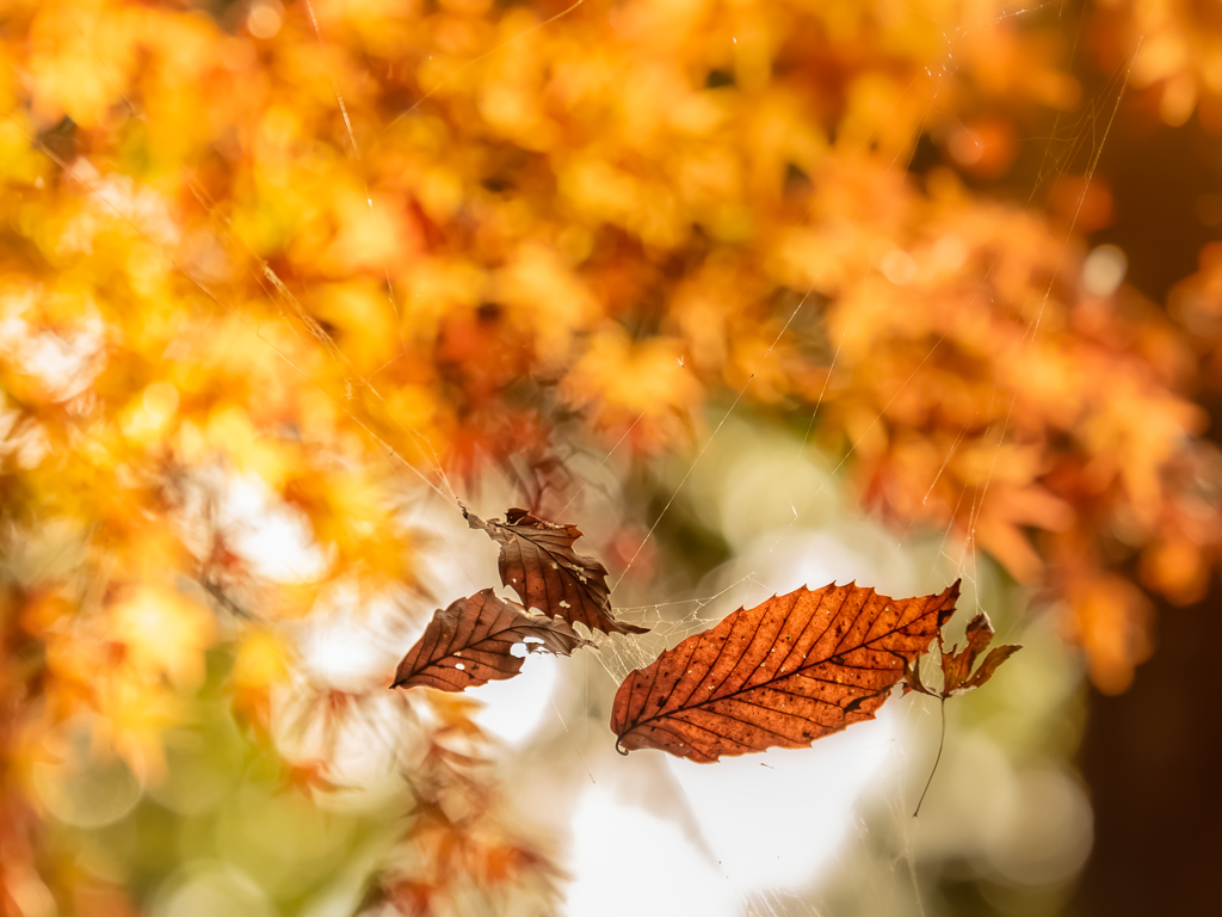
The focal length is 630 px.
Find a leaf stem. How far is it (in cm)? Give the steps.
Location: (934, 762)
Edges: (915, 817), (945, 699)
Size in the image = sqrt((945 - 915)^2 + (817 - 699)^2) = 122 px
Real size: about 2.2 cm
Depth = focal length * real size / size in the image = 630 * 2.2 / 122 = 11.4 cm
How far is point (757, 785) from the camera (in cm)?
10.5
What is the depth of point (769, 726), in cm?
8.5
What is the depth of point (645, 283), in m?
0.122
